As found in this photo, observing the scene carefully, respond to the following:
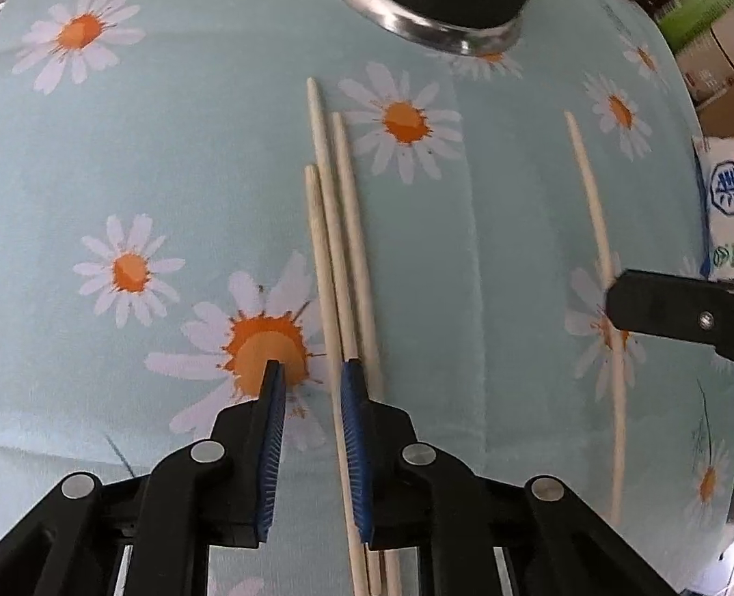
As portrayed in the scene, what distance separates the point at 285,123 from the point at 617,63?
0.24m

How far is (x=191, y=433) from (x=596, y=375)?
0.17m

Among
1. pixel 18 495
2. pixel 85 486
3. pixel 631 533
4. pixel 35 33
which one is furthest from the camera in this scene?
pixel 631 533

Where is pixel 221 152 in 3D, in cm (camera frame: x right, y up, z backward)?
(-5.0, 5.1, -13.6)

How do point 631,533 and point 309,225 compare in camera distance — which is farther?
point 631,533

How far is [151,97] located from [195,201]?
0.05 meters

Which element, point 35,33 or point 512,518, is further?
point 35,33

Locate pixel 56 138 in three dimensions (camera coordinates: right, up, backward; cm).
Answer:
(-11.5, 5.9, -11.8)

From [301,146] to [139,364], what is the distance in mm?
94

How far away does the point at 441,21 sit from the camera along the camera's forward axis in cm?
16.4

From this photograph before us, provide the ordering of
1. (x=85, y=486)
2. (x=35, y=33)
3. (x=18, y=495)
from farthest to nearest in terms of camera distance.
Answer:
(x=35, y=33) → (x=18, y=495) → (x=85, y=486)

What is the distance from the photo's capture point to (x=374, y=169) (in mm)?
151

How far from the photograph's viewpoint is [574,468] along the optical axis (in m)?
0.16

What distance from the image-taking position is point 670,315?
0.376ft

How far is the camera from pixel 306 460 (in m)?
0.13

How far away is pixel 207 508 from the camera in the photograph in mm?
69

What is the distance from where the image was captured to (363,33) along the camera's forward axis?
0.16 meters

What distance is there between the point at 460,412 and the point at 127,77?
0.18 m

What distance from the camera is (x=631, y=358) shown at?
17.7 cm

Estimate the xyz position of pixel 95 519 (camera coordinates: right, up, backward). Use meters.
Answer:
(-0.048, -0.043, -0.058)

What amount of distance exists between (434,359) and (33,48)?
0.21m

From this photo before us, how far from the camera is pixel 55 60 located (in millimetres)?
120

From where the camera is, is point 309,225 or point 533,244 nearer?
point 309,225
